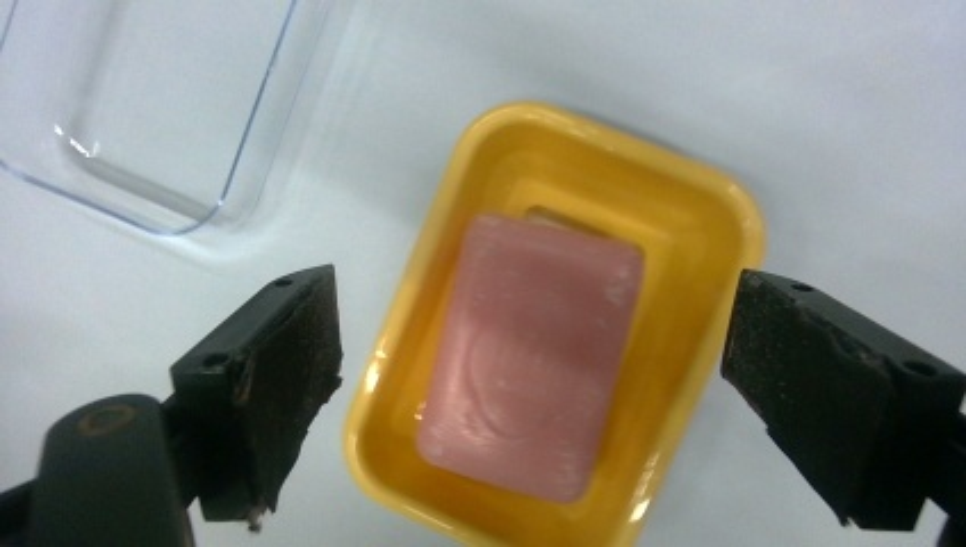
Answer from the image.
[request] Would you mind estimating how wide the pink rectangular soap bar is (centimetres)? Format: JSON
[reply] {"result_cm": 5.1}
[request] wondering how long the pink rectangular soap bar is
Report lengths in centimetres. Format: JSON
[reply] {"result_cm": 7.7}
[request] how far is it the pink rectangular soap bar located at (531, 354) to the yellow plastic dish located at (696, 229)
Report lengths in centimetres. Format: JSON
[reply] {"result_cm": 6.6}
